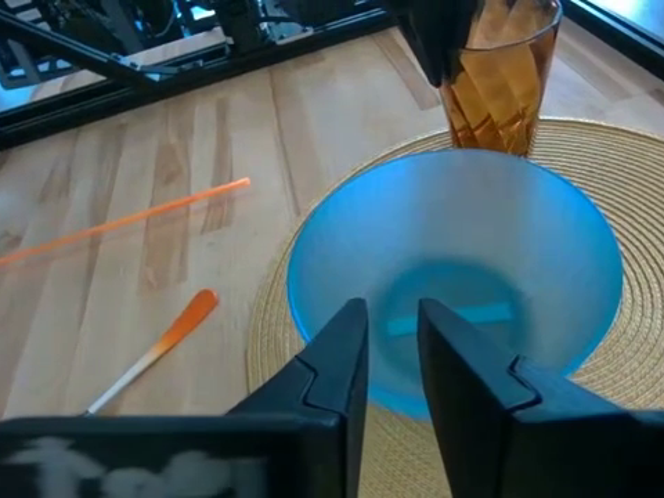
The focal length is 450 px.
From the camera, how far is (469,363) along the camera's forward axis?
72mm

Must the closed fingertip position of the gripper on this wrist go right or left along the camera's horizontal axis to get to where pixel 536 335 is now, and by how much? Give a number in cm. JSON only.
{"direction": "right", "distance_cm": 10.3}

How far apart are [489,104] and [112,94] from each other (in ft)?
1.631

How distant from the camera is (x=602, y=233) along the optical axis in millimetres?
222

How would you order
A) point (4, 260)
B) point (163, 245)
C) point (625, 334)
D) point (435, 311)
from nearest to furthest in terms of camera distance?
point (435, 311)
point (625, 334)
point (163, 245)
point (4, 260)

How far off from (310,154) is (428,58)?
0.180 meters

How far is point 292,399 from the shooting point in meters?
0.062

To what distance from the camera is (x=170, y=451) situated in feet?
0.113

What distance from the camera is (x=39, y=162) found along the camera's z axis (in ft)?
1.843

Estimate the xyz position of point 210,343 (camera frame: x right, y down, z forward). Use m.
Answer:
(-0.084, 0.067, 0.322)

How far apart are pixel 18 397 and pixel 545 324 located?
363mm

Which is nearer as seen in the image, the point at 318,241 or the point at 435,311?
the point at 435,311

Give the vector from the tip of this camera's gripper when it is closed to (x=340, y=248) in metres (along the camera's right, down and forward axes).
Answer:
(-0.011, -0.019, 0.181)

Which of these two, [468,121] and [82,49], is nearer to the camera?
[468,121]

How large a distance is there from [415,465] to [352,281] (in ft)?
0.377

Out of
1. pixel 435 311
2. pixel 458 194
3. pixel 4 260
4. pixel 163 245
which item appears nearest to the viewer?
pixel 435 311

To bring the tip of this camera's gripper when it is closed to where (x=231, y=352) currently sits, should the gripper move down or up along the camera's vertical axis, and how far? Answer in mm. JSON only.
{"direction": "down", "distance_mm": 52}

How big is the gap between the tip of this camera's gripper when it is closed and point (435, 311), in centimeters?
1.5

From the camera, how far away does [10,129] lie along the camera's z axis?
0.597 metres

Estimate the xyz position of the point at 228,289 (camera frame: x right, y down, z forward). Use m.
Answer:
(-0.078, 0.031, 0.351)

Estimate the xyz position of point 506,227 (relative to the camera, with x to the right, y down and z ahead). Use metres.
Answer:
(0.116, -0.014, 0.290)

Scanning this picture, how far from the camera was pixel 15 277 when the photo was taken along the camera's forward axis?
16.69 inches

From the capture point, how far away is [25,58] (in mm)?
569

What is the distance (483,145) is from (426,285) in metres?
0.117

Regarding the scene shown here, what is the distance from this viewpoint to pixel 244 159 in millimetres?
461

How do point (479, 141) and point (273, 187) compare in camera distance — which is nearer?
point (479, 141)

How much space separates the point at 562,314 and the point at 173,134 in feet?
1.489
